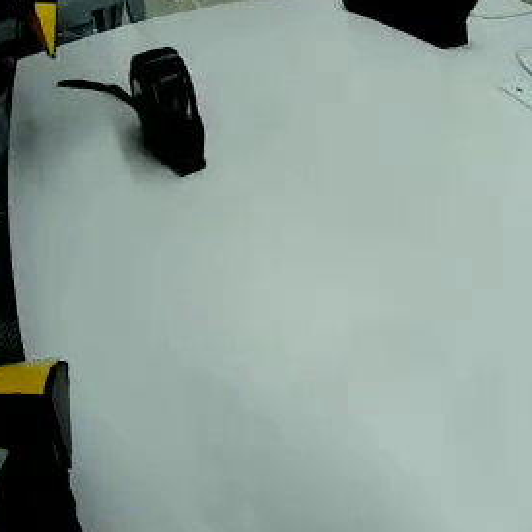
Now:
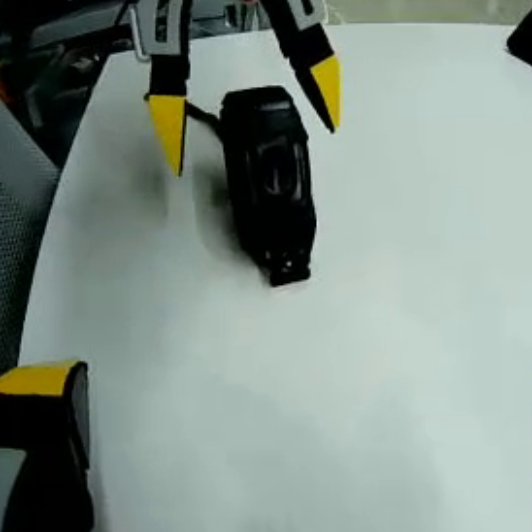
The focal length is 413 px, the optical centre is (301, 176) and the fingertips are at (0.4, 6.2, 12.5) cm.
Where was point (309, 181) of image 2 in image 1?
[195, 103]
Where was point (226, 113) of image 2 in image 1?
[133, 70]
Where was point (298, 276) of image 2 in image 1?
[197, 167]
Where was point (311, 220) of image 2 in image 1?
[200, 129]
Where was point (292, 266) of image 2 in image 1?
[191, 161]
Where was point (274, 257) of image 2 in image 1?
[179, 155]
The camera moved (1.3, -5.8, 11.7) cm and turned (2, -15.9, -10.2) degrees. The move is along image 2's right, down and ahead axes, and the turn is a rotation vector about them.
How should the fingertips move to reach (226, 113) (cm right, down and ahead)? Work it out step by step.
Same point in image 1: (133, 70)
Lens distortion: too large to triangulate
Depth by eye ≈ 23.4 cm
Right of the camera = (x − centre x) × depth ÷ focal length = (226 − 301) × 23.4 ÷ 413 = -4.2 cm
Down from the camera = (y − centre y) × depth ÷ focal length = (113 − 176) × 23.4 ÷ 413 = -3.6 cm
From the fingertips = (right, down, depth) − fingertips = (-4.2, -3.6, 23.4) − (0.4, 6.2, 12.5) = (-4.6, -9.8, 10.9) cm
Between the fingers? no
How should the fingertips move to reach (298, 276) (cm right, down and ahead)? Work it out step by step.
Same point in image 1: (197, 167)
Lens distortion: small
Without the rotation = (197, 167) rotated by (-2, 15.9, 10.2) degrees = (315, 174)
Disparity in y = 174 − 276 = -102 px
Pixels from centre = 174 − 176 = -2 px
Depth = (focal length × move down − pixels from centre × move ahead) ÷ disparity = (413 × (-5.8) − (-2) × 11.7) ÷ (-102) = (-2395.4 − (-23.4)) ÷ (-102) = -2372 ÷ (-102) = 23.3 cm
Right of the camera ≈ -0.2 cm
Down from the camera ≈ 5.8 cm
From the fingertips = (right, down, depth) − fingertips = (-0.2, 5.8, 23.3) − (0.4, 6.2, 12.5) = (-0.6, -0.4, 10.8) cm
Between the fingers? no
